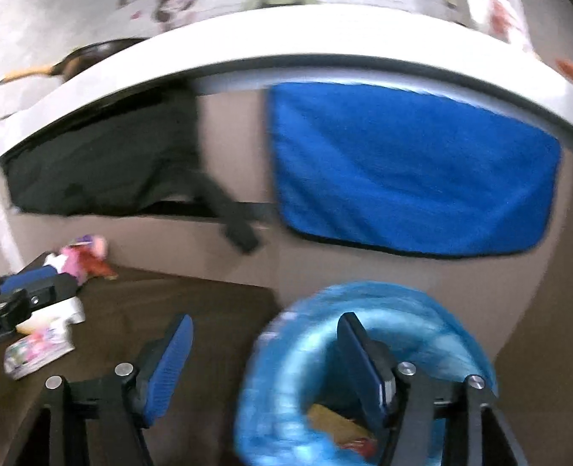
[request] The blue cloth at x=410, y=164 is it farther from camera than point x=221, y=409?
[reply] yes
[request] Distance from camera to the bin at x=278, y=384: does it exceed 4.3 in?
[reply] yes
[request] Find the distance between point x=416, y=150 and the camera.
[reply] about 0.221 m
